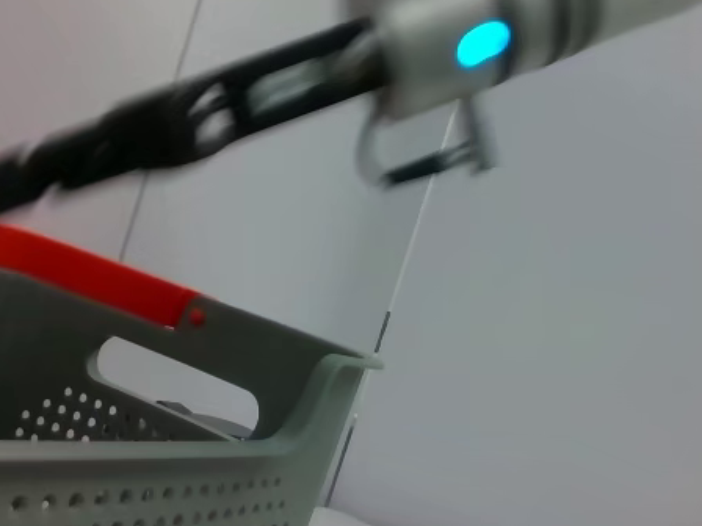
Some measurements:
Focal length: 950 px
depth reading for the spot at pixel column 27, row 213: 56.8cm
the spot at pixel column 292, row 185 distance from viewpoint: 79.6cm
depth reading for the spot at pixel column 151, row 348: 50.5cm
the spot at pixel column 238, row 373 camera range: 47.8cm
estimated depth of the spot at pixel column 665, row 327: 86.5cm
